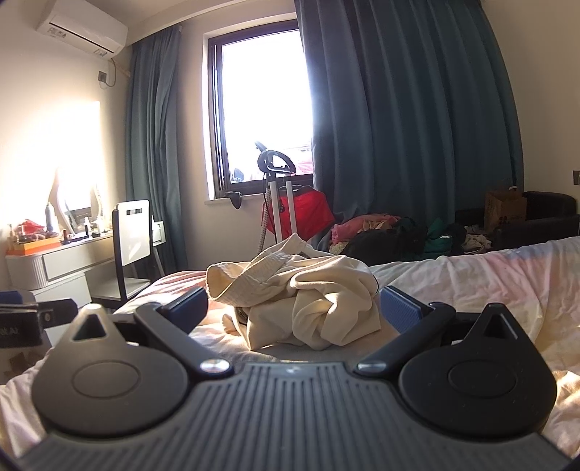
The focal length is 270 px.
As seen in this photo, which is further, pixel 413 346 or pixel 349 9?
pixel 349 9

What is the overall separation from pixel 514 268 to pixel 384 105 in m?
1.370

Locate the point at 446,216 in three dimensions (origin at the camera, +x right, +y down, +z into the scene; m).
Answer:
(0.993, -0.058, 1.586)

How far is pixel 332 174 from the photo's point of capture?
5.451 feet

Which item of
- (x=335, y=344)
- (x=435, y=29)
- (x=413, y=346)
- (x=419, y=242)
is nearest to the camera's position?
(x=413, y=346)

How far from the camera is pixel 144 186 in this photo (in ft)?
6.058

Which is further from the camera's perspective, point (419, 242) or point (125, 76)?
point (125, 76)

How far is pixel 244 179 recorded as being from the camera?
201.6 centimetres

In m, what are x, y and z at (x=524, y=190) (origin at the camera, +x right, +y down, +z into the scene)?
(1.670, -0.249, 1.431)

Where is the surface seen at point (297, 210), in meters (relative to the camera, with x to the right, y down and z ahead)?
(0.010, -0.077, 1.463)

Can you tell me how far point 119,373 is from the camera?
4.5 centimetres

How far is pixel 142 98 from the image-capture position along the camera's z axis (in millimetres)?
1771

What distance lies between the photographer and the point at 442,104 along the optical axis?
148.2 centimetres

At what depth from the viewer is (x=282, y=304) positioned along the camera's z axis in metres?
0.455

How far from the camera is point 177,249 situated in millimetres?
1923

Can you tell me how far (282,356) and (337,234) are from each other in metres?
1.153

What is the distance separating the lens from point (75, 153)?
4.399ft

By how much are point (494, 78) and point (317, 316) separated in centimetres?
212.2

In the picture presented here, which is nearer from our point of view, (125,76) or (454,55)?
(454,55)

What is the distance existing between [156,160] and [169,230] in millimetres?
554

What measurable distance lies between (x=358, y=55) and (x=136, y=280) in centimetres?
212.7

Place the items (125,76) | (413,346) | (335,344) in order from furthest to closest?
(125,76) → (335,344) → (413,346)

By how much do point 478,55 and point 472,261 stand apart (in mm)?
1758
